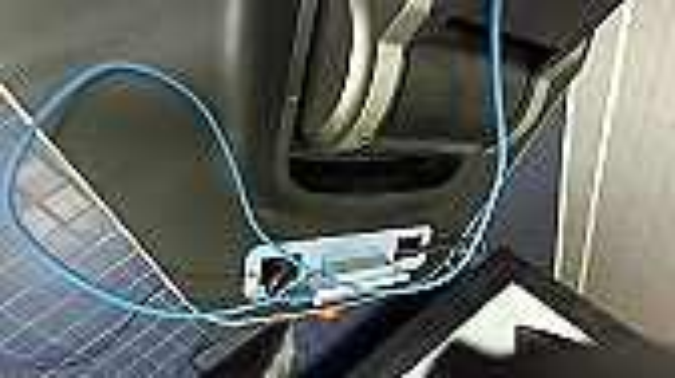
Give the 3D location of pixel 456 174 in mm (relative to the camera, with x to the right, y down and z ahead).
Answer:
(127, -25, 371)

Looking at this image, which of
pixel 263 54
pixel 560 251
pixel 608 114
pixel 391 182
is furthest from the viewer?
pixel 560 251

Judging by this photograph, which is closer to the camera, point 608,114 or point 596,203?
point 608,114

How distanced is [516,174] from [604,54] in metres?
0.391

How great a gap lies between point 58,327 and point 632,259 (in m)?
1.668

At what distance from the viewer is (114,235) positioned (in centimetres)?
58.6

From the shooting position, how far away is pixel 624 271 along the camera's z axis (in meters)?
1.335

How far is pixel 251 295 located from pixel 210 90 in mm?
178

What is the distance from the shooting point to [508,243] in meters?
1.337

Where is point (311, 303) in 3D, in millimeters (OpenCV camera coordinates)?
(-22, 107, 366)

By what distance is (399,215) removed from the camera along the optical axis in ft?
1.267

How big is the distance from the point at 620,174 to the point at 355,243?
3.774 ft

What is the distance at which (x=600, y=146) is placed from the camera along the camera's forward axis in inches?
43.59

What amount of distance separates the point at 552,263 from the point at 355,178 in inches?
66.22

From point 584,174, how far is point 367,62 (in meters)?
1.321

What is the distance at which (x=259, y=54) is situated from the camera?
24.5cm

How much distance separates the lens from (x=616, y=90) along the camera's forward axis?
968 millimetres

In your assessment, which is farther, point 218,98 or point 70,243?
point 70,243

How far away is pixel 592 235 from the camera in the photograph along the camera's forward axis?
53.55 inches

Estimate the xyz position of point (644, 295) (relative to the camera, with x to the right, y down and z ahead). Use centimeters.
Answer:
(116.1, 36.1, 133.0)

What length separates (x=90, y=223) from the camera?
559 millimetres

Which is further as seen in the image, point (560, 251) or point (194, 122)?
point (560, 251)

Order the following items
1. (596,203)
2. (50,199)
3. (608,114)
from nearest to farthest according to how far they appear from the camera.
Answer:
(50,199) → (608,114) → (596,203)
